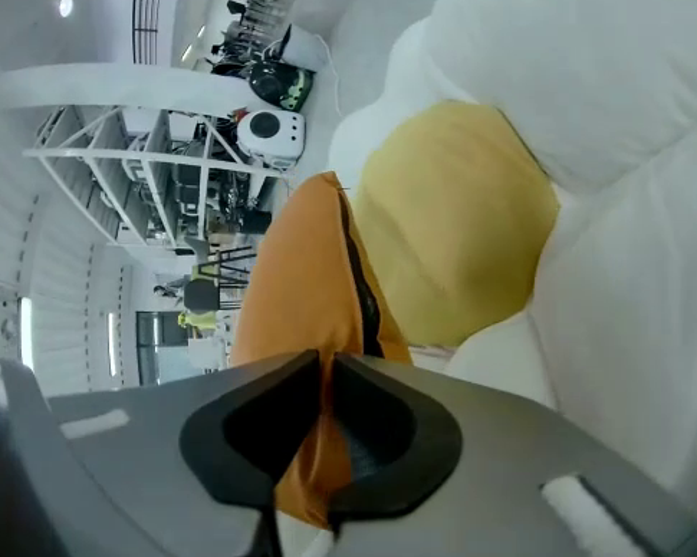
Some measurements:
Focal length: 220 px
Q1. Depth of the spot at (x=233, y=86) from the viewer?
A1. approximately 107.1 cm

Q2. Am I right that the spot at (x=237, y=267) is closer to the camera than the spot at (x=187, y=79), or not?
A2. no

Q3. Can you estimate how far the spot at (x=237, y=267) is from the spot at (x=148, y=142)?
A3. approximately 189.9 cm

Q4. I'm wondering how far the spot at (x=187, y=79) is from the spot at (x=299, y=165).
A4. approximately 108.0 cm

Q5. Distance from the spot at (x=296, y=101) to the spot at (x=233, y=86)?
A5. approximately 54.9 cm

